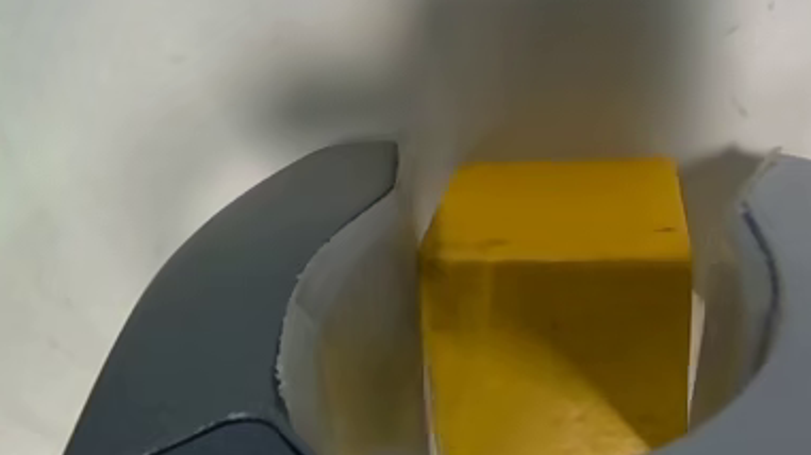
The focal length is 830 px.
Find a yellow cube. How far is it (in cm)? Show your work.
Pixel: (554, 262)
Endpoints: (422, 320), (688, 312)
Size in pixels = sqrt((688 - 422)**2 + (320 - 312)**2) = 266 px
Physical size ~ 3.7 cm
Distance from the camera = focal length * physical size / size in pixels = 830 * 3.7 / 266 = 11.5 cm
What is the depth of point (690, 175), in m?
0.151
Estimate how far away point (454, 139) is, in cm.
15.8
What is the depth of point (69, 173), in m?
0.181
